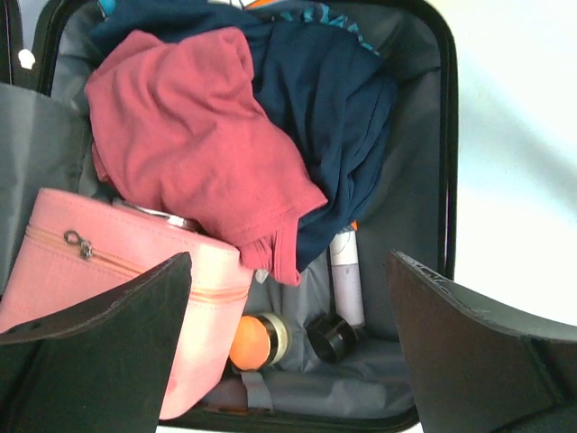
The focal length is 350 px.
Query: Starting at the middle of the photo, does the path to the zip at (86, 250) head towards or away from the left border?
Result: towards
Query: If the zip at (86, 250) and the round black cap at (332, 336) were accidentally swapped, on which side of the zip at (86, 250) would the round black cap at (332, 336) then be, left or right?
Result: left
